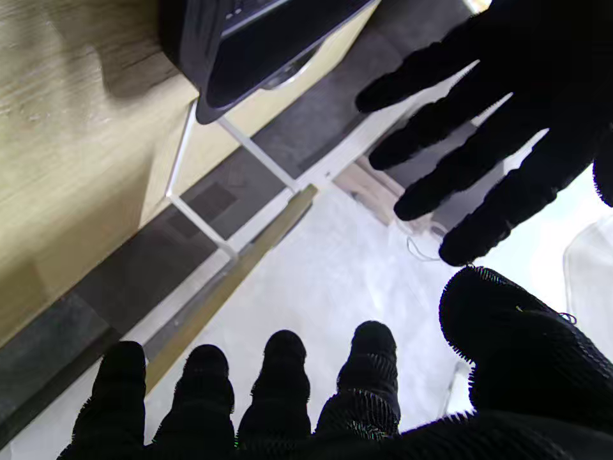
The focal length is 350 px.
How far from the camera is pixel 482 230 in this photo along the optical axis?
18.6 centimetres

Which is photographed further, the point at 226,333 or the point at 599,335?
the point at 599,335

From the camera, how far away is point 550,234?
2.917ft

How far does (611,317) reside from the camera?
814 millimetres

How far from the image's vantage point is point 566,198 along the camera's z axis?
35.71 inches

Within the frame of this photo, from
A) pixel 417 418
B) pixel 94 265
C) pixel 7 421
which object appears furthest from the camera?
pixel 417 418

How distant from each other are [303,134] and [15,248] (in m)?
0.567

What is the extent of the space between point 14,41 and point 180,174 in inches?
13.03

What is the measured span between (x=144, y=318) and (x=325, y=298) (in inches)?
11.01

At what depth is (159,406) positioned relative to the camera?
417 mm

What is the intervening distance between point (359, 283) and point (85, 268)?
1.404 feet

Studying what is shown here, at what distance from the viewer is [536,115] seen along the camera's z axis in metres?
0.173

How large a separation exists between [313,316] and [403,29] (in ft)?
2.290

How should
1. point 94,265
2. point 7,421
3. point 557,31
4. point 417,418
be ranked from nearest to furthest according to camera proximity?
point 557,31 → point 7,421 → point 94,265 → point 417,418

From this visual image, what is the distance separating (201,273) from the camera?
507mm

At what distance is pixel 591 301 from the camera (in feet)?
2.682

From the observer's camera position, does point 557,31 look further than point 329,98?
No

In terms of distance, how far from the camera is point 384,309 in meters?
0.618

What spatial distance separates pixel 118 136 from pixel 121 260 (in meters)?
0.248

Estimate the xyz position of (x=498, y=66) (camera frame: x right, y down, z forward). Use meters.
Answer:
(0.099, -0.085, 0.191)

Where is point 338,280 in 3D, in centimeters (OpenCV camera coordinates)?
(5.2, 8.6, 60.5)

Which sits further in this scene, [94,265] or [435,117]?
[94,265]

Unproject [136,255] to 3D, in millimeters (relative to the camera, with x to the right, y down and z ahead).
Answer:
(-247, 38, 488)
